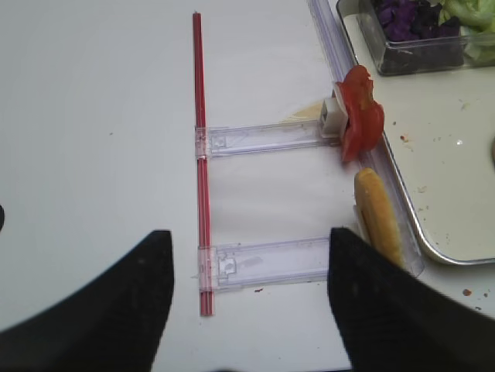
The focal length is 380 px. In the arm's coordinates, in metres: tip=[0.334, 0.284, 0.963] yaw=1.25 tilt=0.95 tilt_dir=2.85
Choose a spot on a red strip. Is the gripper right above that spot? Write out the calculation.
Red strip: at (203, 193)
Spot straight below the gripper: (258, 349)
Offset right in the image ≈ -0.050 m
Offset up in the image ≈ 0.139 m
Image right, in the arm's axes = (cos(yaw), sin(yaw)) = (cos(1.25), sin(1.25)) = (0.315, 0.949)
Image up, in the arm's axes = (-sin(yaw), cos(yaw)) = (-0.949, 0.315)
Move = offset right * image right + offset up * image up = -0.050 * (0.315, 0.949) + 0.139 * (-0.949, 0.315) = (-0.148, -0.004) m
New position = tip + move = (0.334, 0.284) + (-0.148, -0.004) = (0.186, 0.280) m
Distance to move = sqrt((-0.148)^2 + (-0.004)^2) = 0.148 m
Lined up (within 0.02 m)? 0.148 >= 0.02, so no
